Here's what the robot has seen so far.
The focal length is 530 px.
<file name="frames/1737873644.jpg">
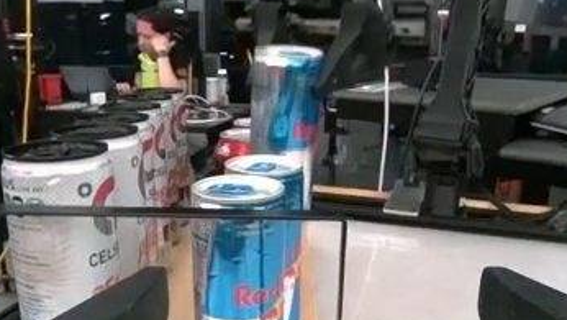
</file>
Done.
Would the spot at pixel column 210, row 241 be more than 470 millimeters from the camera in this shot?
no
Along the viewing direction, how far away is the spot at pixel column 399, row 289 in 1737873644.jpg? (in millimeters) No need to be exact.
560
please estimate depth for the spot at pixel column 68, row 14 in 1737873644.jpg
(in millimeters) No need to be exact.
3230
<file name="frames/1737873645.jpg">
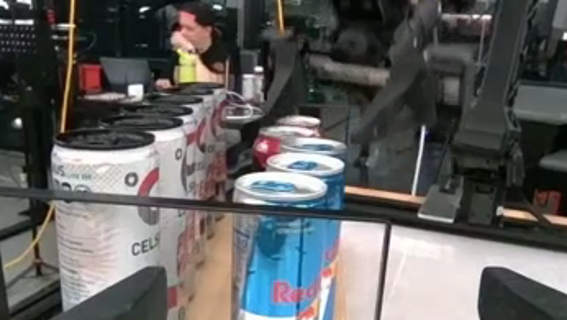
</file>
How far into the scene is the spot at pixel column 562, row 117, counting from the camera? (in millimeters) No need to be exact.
1019
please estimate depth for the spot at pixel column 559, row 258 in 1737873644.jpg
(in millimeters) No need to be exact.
647
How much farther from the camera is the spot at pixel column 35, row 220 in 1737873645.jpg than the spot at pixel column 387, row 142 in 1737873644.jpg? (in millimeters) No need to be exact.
1594
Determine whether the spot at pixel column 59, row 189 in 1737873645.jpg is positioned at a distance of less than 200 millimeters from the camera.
no
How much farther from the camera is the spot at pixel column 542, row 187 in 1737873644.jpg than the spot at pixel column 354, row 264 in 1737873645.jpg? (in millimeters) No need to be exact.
370
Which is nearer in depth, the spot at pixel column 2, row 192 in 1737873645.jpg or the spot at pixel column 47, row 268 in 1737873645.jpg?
spot at pixel column 2, row 192 in 1737873645.jpg
